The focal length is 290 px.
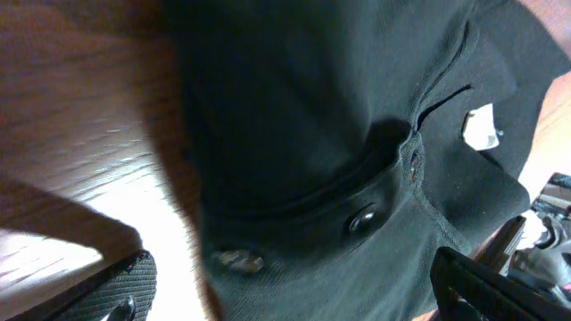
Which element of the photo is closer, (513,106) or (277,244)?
(277,244)

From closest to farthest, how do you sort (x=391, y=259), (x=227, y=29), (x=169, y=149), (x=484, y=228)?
(x=227, y=29) → (x=169, y=149) → (x=391, y=259) → (x=484, y=228)

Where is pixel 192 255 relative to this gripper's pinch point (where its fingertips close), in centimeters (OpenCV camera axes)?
(-3.6, 0.3, 1.5)

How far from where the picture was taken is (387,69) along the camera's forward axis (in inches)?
3.93

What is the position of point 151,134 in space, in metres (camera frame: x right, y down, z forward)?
(-0.042, -0.008, 0.088)

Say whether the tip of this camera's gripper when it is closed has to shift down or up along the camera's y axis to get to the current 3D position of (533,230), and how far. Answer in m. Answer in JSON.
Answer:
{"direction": "down", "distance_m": 0.292}

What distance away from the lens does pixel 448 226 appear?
0.159 meters

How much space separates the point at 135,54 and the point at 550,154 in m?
0.758

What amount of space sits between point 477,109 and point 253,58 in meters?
0.171

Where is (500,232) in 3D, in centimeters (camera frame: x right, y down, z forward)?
(35.0, 11.7, 47.1)

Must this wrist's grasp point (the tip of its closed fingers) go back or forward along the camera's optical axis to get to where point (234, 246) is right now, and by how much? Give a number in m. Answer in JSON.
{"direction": "back", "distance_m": 0.020}

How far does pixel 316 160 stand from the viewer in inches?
3.16

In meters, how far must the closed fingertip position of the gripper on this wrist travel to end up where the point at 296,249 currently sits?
0.019

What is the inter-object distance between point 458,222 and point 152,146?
164mm

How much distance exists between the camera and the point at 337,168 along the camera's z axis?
84 millimetres

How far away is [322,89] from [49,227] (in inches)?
3.28

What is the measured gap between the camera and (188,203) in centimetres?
10.3

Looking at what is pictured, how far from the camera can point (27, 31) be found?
0.065 meters

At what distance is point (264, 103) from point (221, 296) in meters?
0.059

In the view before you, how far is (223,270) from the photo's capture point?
0.080 meters

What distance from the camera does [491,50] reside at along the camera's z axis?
136mm

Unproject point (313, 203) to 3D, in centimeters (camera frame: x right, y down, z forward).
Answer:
(0.7, 1.2, 7.9)

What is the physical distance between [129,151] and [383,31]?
0.086 metres

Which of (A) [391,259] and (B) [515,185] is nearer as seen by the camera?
(A) [391,259]

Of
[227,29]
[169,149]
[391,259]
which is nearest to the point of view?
[227,29]

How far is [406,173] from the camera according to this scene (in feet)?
0.363
